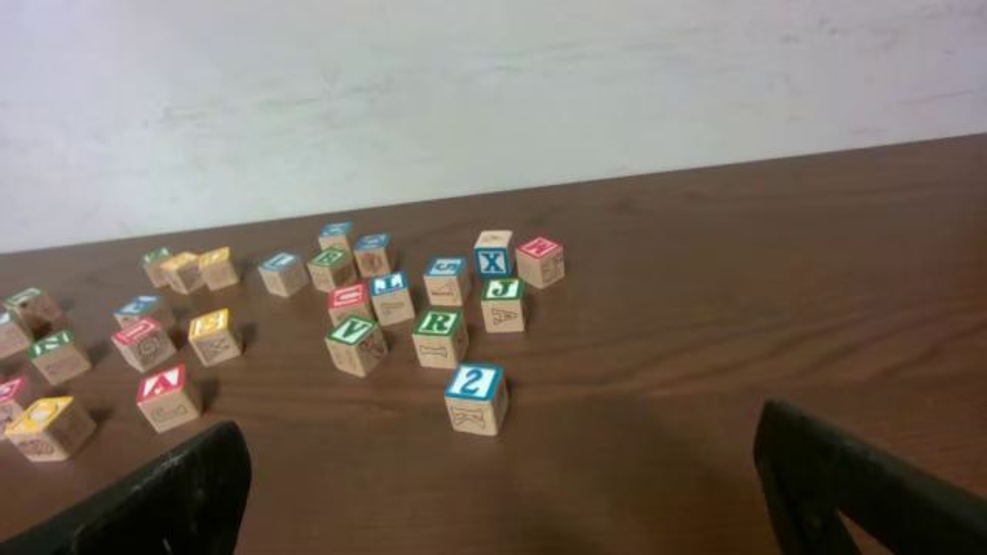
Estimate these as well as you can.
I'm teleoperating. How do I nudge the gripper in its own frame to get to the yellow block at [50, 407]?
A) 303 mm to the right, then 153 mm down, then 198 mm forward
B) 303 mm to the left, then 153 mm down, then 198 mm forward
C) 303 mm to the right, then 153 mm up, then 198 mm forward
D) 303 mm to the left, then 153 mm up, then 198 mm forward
B) 303 mm to the left, then 153 mm down, then 198 mm forward
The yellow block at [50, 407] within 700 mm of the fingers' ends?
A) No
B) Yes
B) Yes
